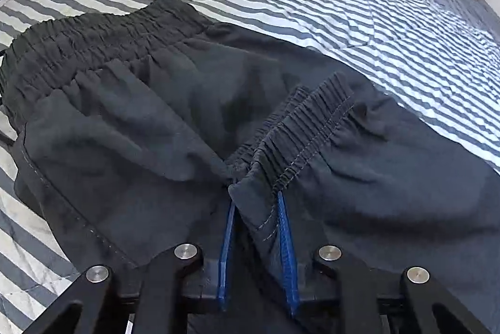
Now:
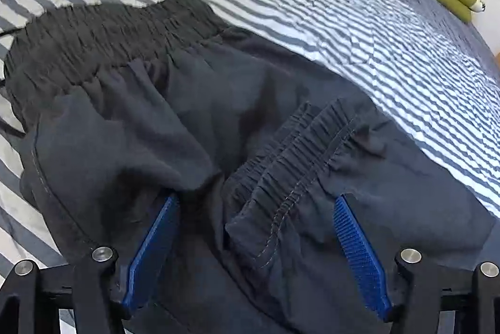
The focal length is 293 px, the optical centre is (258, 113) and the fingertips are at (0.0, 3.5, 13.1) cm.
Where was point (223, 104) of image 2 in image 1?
[207, 97]
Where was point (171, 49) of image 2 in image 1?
[152, 49]
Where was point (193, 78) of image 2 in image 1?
[175, 74]
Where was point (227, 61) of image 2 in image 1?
[209, 56]
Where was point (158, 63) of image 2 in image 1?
[138, 63]
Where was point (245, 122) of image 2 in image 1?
[232, 112]
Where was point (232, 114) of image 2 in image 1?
[218, 105]
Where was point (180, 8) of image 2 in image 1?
[162, 11]
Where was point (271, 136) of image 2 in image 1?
[262, 123]
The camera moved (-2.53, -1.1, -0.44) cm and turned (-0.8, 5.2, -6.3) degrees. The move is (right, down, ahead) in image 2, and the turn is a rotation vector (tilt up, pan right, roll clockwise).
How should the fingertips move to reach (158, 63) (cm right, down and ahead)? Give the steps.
In image 1: (138, 63)
Lens distortion: too large to triangulate
Estimated depth ≈ 15.3 cm
Right of the camera ≈ -5.5 cm
Down from the camera ≈ -2.8 cm
From the fingertips = (right, down, depth) − fingertips = (-5.5, -2.8, 15.3) − (0.0, 3.5, 13.1) = (-5.5, -6.3, 2.2) cm
Between the fingers? no
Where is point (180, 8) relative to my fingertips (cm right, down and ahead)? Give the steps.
In image 1: (162, 11)
Lens distortion: too large to triangulate
Estimated depth ≈ 19.8 cm
Right of the camera ≈ -5.6 cm
Down from the camera ≈ -7.7 cm
From the fingertips = (right, down, depth) − fingertips = (-5.6, -7.7, 19.8) − (0.0, 3.5, 13.1) = (-5.6, -11.2, 6.7) cm
Between the fingers? no
